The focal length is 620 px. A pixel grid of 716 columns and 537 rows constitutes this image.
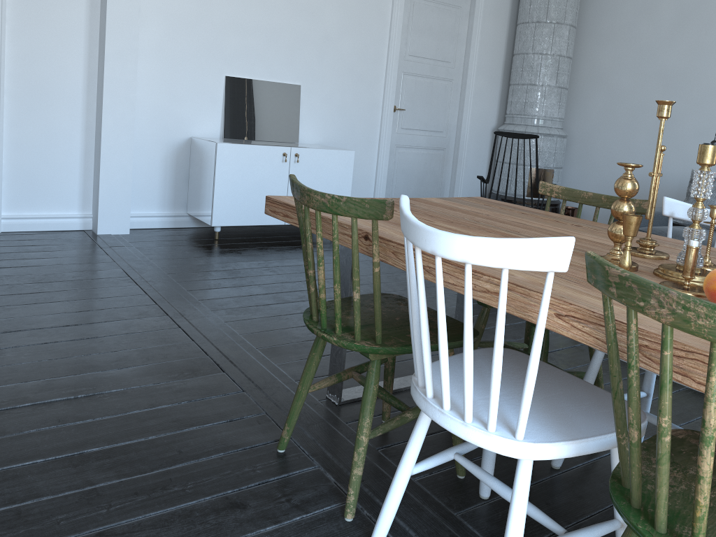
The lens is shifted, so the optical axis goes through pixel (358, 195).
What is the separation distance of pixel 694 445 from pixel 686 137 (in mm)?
5121

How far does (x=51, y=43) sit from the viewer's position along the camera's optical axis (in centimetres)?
423

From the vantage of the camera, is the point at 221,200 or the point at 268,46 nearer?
the point at 221,200

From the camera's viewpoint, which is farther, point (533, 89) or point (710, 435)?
point (533, 89)

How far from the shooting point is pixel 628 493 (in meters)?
1.00

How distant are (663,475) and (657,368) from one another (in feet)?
0.50

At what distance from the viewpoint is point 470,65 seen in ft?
21.0

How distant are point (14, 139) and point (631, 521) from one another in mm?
4366

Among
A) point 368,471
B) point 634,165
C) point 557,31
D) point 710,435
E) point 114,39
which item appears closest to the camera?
point 710,435

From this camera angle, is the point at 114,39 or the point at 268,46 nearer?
the point at 114,39

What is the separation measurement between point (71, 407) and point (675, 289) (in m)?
1.79

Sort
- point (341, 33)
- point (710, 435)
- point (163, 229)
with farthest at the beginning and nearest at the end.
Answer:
1. point (341, 33)
2. point (163, 229)
3. point (710, 435)

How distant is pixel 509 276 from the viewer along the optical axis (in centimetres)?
123

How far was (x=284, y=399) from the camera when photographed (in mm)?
2155

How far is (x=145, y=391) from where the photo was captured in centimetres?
213

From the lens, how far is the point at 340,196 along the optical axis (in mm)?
1484

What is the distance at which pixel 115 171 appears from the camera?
14.5ft

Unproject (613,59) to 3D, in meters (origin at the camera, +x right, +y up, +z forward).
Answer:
(2.58, 1.37, 6.23)

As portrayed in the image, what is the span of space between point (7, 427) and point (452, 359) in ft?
4.39

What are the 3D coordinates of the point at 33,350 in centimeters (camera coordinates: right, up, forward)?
(-125, -60, 237)

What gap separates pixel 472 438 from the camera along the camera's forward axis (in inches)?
46.3

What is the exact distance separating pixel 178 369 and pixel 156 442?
1.71ft

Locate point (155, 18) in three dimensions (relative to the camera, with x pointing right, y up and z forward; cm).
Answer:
(-151, 132, 460)
